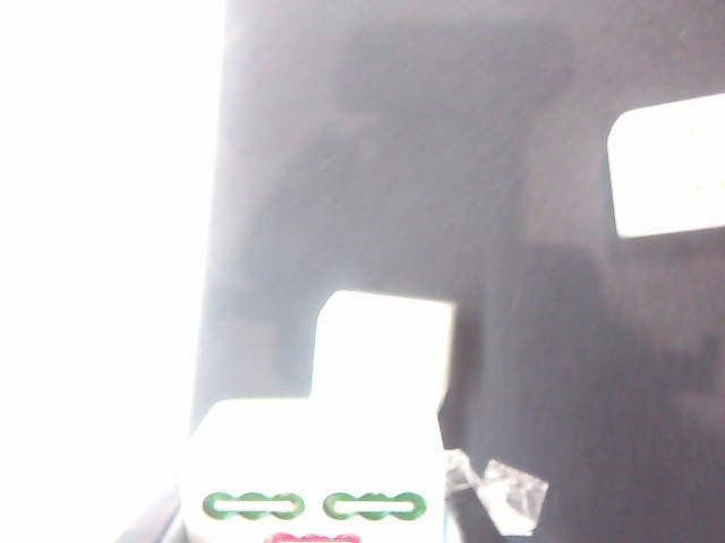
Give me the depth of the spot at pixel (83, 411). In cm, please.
25.4 cm
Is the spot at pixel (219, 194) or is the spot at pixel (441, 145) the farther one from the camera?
The spot at pixel (219, 194)
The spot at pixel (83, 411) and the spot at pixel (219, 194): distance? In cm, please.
13.0 cm
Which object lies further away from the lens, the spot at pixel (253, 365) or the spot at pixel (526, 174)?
The spot at pixel (253, 365)
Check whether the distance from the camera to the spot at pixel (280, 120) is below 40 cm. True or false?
True
